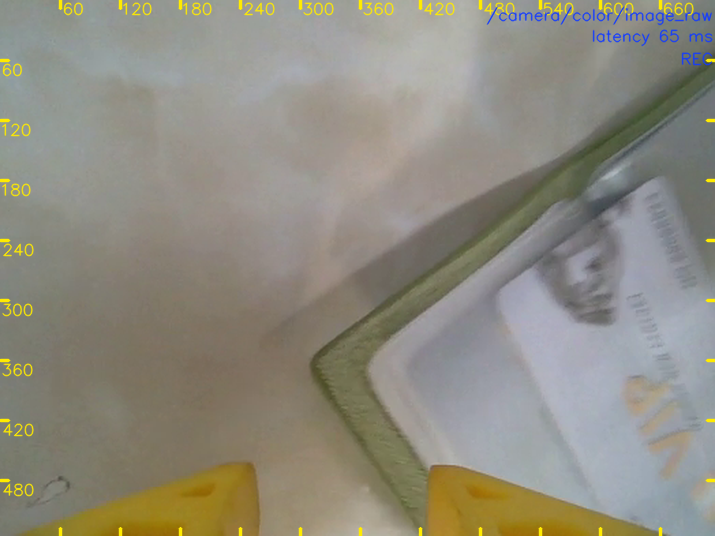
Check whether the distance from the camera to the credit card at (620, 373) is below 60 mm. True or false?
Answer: false
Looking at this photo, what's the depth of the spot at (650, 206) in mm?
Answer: 130
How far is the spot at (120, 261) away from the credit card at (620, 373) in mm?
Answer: 111
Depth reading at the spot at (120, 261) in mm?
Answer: 98
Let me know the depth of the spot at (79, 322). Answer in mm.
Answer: 95
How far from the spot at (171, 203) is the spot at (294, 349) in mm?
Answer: 37
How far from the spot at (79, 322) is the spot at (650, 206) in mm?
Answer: 128
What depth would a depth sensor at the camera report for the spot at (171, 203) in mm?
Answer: 102
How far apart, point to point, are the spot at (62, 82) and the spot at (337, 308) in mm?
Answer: 67
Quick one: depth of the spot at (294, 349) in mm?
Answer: 109
